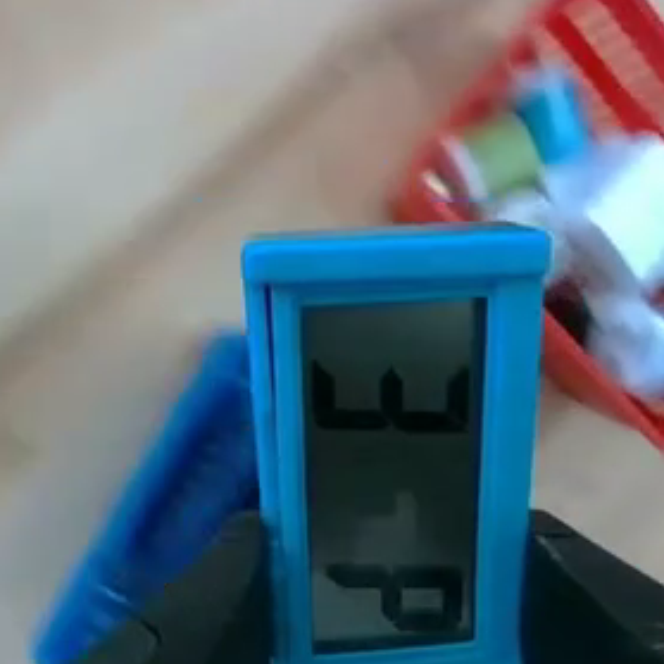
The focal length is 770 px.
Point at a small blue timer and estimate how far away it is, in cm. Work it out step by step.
Location: (393, 310)
Edges: (261, 476), (532, 458)
Size in pixels = √((532 - 261)² + (476 - 458)²) = 272 px
Real size ≈ 3.4 cm
Depth = focal length × real size / size in pixels = 770 × 3.4 / 272 = 9.6 cm
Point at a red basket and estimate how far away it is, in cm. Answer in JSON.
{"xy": [598, 29], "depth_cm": 28.4}
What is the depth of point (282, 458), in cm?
9.5
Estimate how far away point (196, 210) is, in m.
0.276
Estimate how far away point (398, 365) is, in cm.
9.4
